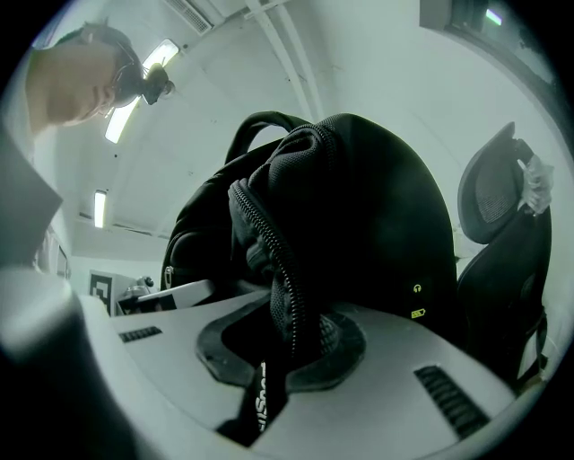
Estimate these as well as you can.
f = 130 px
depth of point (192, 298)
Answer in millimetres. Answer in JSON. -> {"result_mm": 134}
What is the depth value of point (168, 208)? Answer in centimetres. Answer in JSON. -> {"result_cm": 265.3}
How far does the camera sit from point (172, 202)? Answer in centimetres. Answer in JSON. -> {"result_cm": 255.7}
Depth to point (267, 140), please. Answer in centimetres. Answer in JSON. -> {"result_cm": 218.6}
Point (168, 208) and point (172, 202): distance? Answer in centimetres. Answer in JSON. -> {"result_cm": 29.1}
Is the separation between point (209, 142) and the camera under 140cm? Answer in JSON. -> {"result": false}
